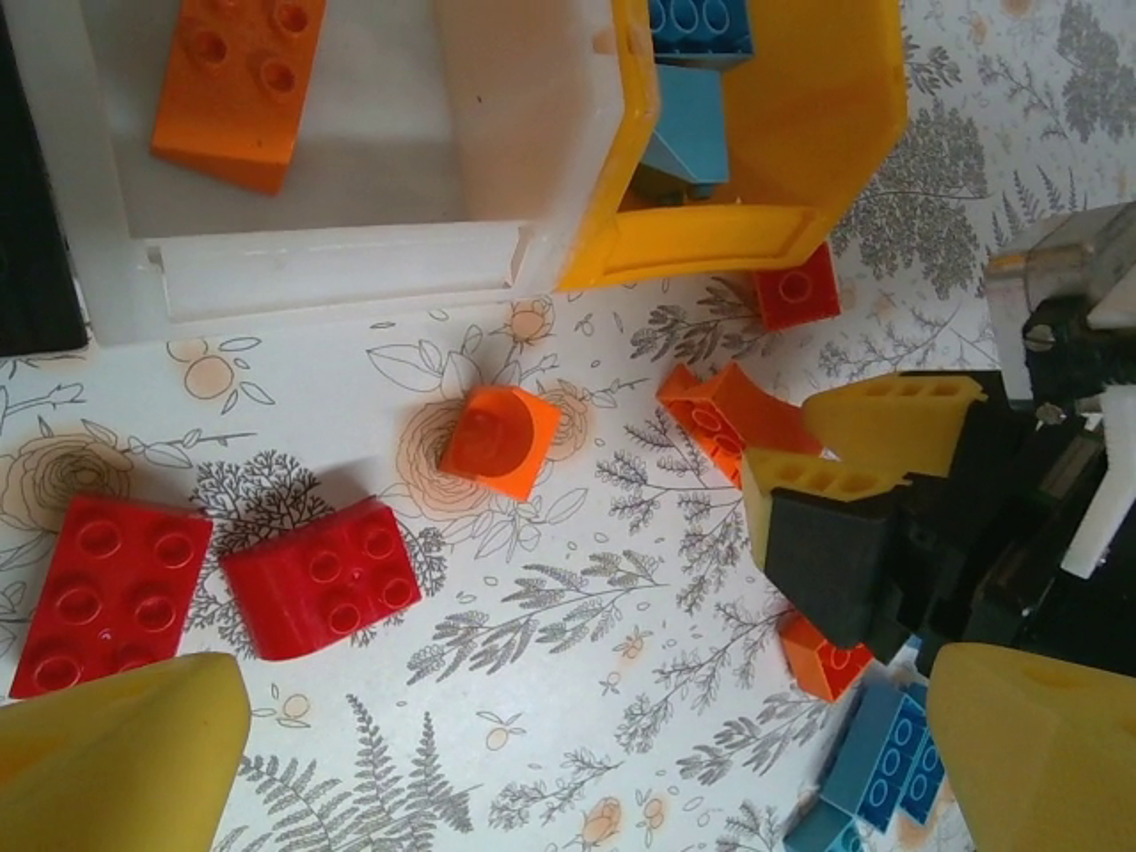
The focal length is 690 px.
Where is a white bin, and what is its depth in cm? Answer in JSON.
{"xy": [458, 128], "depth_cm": 22.2}
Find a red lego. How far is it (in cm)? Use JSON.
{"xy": [128, 558], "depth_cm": 16.8}
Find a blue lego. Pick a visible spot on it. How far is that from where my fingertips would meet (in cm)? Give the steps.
Where the fingertips would meet: at (587, 680), depth ≈ 9.4 cm
Blue lego: at (687, 142), depth ≈ 23.7 cm
Ahead = object depth − fingertip depth = 23.7 − 9.4 = 14.3 cm
Right of the fingertips ≈ 3.7 cm
Down from the fingertips ≈ -13.2 cm
Straight-line distance = √(ahead² + right² + down²) = √(14.3² + 3.7² + (-13.2)²) = 19.8 cm
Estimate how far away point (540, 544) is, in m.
0.25
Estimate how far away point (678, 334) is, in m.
0.28
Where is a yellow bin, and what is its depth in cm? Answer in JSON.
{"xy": [819, 105], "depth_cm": 24.8}
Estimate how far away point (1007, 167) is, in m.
0.42
